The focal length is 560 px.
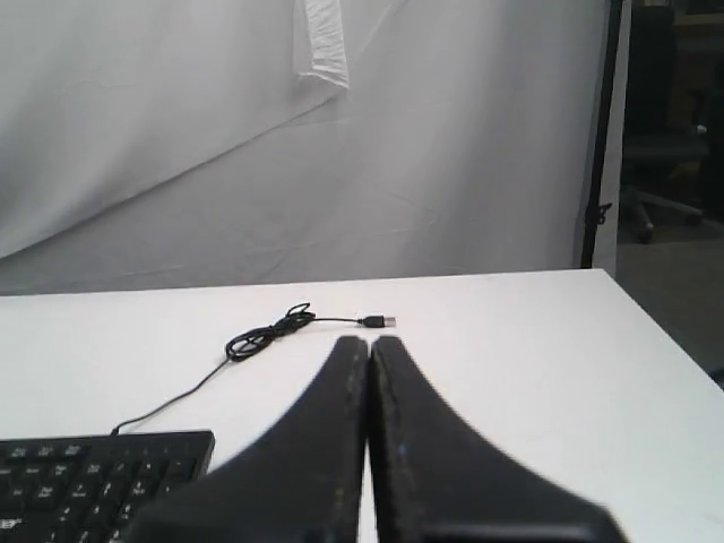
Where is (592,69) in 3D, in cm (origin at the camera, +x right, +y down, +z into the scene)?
(42.4, -32.9, 103.4)

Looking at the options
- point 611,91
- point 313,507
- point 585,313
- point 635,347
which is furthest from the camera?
point 611,91

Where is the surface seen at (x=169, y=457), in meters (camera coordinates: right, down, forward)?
(-0.131, 0.142, 0.381)

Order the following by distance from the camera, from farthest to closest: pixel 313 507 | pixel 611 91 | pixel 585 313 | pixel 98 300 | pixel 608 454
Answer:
pixel 611 91 → pixel 98 300 → pixel 585 313 → pixel 608 454 → pixel 313 507

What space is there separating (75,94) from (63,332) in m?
0.572

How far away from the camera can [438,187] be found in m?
1.120

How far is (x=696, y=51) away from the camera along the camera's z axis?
2.919 m

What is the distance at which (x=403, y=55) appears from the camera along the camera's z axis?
1.021m

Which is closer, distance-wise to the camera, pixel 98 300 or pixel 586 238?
pixel 98 300

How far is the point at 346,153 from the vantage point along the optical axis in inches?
43.03

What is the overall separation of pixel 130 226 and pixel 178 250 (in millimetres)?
103

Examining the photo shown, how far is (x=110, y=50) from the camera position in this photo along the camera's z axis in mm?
987

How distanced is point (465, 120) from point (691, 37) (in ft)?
8.257

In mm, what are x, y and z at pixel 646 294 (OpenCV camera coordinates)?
(1148, 187, 2265)

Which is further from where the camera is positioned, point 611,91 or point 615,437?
point 611,91

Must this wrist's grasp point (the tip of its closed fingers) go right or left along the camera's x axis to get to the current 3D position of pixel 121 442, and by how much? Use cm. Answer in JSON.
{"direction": "left", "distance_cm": 17.1}

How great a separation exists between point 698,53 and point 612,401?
3.126 m

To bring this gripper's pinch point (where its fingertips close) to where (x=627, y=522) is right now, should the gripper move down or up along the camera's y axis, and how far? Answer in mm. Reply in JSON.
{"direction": "down", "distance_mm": 134}

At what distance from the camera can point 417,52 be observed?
101.9 centimetres

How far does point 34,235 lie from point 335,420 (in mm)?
1229

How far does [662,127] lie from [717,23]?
0.575 m

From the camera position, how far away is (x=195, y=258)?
117.0 centimetres

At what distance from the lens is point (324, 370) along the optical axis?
97mm

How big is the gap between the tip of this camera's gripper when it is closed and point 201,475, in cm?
30.3

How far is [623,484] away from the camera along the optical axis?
37.3 centimetres

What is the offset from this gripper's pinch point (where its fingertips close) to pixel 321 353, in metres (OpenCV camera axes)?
(-0.041, 0.070, 0.427)

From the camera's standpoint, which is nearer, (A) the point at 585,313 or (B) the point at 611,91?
(A) the point at 585,313
